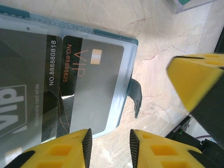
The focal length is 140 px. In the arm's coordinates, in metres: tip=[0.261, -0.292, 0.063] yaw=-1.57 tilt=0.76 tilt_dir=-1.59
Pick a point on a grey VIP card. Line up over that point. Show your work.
Grey VIP card: at (94, 87)
Spot straight below the gripper: (83, 113)
Error right in the picture ≈ 0.012 m
Error up in the picture ≈ 0.021 m
Picture right, in the arm's axes = (cos(yaw), sin(yaw)) = (cos(-1.57), sin(-1.57)) = (0.001, -1.000)
Picture up, in the arm's axes = (-sin(yaw), cos(yaw)) = (1.000, 0.001)
Move = error right × picture right + error up × picture up = 0.012 × (0.001, -1.000) + 0.021 × (1.000, 0.001) = (0.021, -0.012) m
Target = tip + move = (0.261, -0.292) + (0.021, -0.012) = (0.282, -0.304) m
Distance to move = √(0.021² + (-0.012)²) = 0.024 m
Lined up before moving (within 0.02 m)? 0.024 ≥ 0.02, so no
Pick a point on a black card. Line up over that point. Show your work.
Black card: at (24, 101)
Spot straight below the gripper: (83, 113)
Error right in the picture ≈ -0.037 m
Error up in the picture ≈ 0.029 m
Picture right, in the arm's axes = (cos(yaw), sin(yaw)) = (cos(-1.57), sin(-1.57)) = (0.001, -1.000)
Picture up, in the arm's axes = (-sin(yaw), cos(yaw)) = (1.000, 0.001)
Move = error right × picture right + error up × picture up = -0.037 × (0.001, -1.000) + 0.029 × (1.000, 0.001) = (0.029, 0.037) m
Target = tip + move = (0.261, -0.292) + (0.029, 0.037) = (0.290, -0.255) m
Distance to move = √(0.029² + 0.037²) = 0.047 m
Lined up before moving (within 0.02 m)? 0.047 ≥ 0.02, so no
